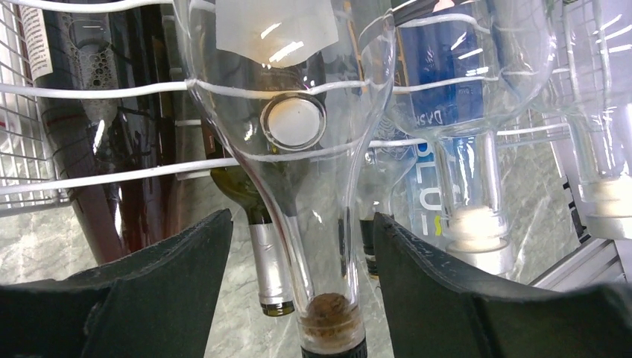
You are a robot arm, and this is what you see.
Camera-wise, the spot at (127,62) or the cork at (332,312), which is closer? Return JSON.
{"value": "cork at (332,312)"}
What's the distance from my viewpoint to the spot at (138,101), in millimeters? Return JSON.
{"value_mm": 193}
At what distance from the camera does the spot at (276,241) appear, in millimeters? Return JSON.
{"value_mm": 230}
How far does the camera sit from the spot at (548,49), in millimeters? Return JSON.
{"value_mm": 148}
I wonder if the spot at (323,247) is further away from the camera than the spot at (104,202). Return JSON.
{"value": false}
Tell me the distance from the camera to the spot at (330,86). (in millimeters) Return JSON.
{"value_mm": 117}
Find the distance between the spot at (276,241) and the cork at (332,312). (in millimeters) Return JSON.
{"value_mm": 103}
